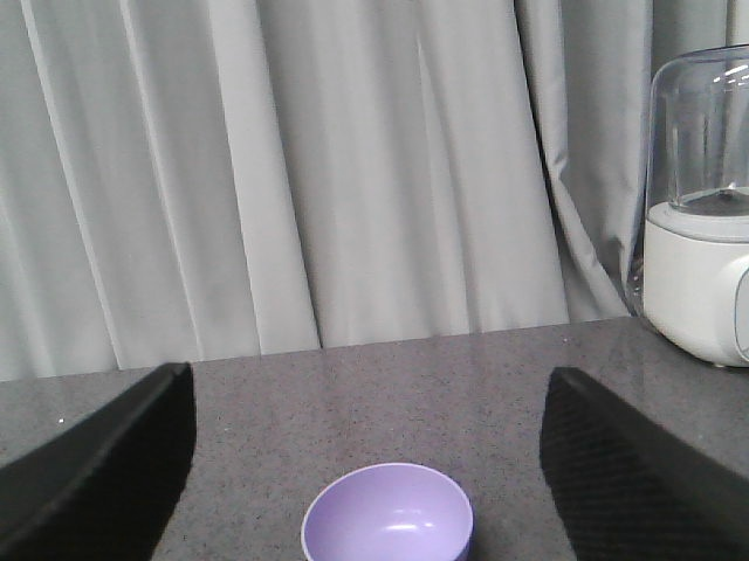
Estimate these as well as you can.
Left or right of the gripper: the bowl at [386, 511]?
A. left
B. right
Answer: B
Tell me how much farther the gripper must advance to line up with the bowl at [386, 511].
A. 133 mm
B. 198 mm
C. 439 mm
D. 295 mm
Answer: D
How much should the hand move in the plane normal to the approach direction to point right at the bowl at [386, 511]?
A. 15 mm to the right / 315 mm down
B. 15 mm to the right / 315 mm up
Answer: A
